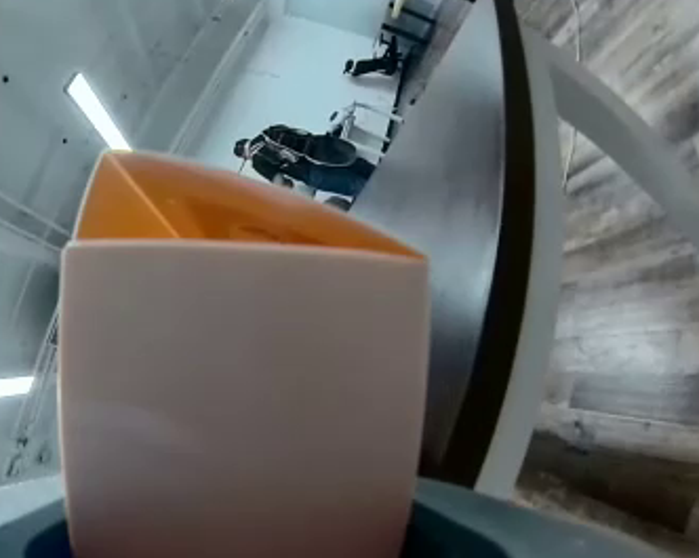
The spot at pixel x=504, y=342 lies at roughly seventeen centimetres from the camera.
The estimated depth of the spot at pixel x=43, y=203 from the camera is two hundred forty-three centimetres.
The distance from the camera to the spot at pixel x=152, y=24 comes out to three hundred thirty centimetres.
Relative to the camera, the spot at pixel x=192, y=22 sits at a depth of four hundred twenty-three centimetres.
